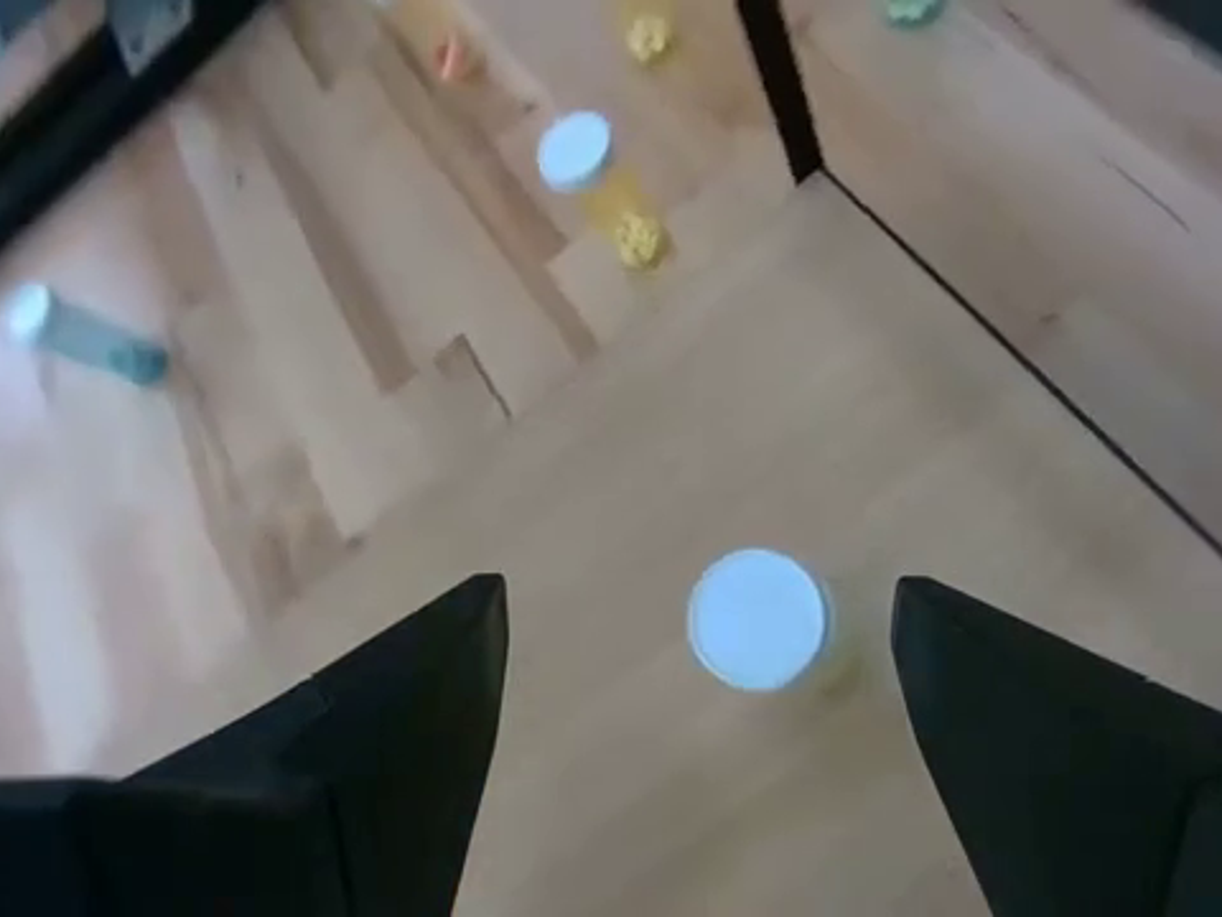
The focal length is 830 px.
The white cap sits 15 cm from the camera.
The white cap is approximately 3 cm in width.
